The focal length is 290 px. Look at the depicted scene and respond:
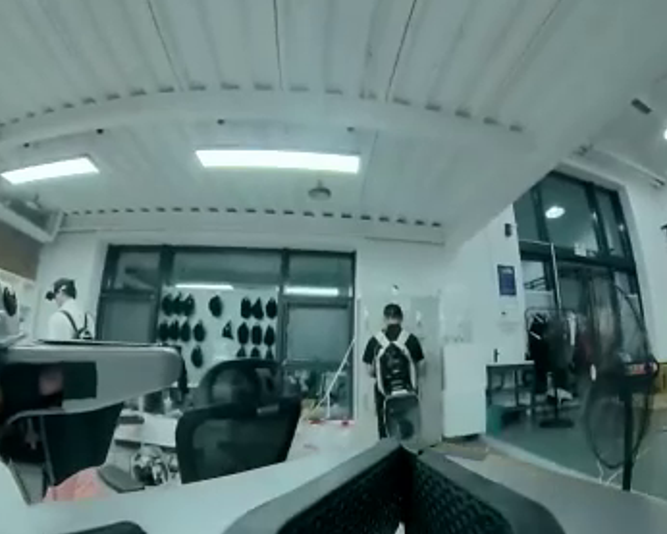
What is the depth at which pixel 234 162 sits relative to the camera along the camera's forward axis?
2.12m

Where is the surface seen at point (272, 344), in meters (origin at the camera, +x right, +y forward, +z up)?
(-0.772, 3.600, -0.941)

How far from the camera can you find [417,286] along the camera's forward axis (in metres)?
3.49

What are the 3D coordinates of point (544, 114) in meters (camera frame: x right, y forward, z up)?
(1.508, 1.710, 1.208)

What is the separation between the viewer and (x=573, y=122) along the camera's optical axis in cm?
148.0

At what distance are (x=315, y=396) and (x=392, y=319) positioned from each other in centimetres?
160.2

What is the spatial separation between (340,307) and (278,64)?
274.7 centimetres

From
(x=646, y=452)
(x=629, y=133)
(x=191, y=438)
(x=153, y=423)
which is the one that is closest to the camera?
(x=191, y=438)

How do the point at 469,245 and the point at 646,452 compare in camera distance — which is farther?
the point at 469,245

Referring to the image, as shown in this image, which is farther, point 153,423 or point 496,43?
point 153,423

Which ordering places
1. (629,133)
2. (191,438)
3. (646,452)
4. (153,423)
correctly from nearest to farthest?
(191,438) → (646,452) → (153,423) → (629,133)

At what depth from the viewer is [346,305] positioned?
3746 mm

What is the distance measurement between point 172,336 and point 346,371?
226.6cm

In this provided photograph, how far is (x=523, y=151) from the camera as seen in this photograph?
1898 mm

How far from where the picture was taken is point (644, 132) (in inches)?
127.33

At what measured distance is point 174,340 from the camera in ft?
11.80

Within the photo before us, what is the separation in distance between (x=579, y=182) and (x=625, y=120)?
1.67 metres

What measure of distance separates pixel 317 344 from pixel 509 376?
2.49 metres

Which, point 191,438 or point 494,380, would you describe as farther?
point 494,380

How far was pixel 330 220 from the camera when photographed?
3.69m

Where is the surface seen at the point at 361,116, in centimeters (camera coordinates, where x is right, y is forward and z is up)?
(15.6, 188.8, 102.1)

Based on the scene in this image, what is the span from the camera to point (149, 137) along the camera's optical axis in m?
2.40

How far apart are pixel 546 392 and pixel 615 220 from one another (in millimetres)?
4442
